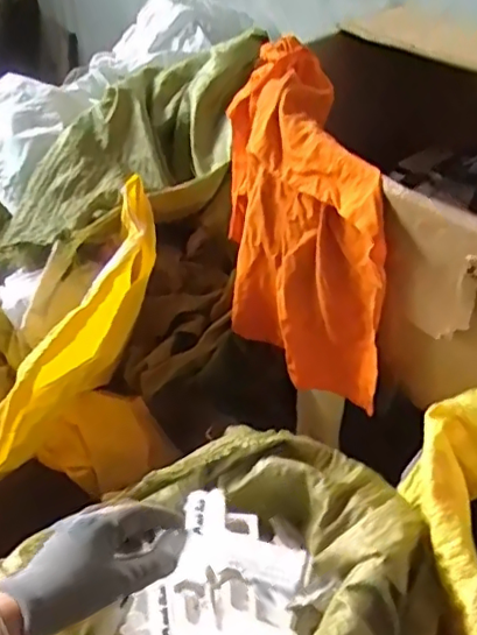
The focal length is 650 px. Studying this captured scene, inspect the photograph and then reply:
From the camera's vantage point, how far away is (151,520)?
526mm

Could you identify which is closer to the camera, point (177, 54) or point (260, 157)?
point (260, 157)

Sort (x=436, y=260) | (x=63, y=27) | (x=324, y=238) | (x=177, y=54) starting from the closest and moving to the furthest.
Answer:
1. (x=436, y=260)
2. (x=324, y=238)
3. (x=177, y=54)
4. (x=63, y=27)

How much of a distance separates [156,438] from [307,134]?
62.0cm

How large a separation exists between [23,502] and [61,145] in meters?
0.667

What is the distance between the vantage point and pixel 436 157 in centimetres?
115.1

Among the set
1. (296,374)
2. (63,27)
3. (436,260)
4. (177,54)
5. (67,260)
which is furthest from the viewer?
(63,27)

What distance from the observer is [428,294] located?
804 mm

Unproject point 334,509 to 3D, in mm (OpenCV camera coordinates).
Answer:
(113, 227, 770)

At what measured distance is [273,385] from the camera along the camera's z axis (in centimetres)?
150.4

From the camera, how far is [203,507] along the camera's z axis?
1.918ft

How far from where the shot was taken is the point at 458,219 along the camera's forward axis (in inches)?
28.43

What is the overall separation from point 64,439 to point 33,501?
108 millimetres

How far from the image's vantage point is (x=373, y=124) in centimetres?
112.3

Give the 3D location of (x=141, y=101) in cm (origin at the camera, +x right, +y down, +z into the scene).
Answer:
(-19.5, -43.3, 131.6)

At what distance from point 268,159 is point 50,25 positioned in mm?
1919

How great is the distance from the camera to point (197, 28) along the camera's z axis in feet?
5.179

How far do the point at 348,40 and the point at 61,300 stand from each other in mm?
629

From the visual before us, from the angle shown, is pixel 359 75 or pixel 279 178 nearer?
pixel 279 178

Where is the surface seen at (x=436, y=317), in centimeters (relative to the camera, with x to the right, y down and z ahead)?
(24.4, 0.0, 82.0)

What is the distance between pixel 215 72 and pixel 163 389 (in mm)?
658

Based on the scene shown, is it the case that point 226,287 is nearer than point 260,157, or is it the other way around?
point 260,157

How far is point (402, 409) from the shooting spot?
3.191 feet
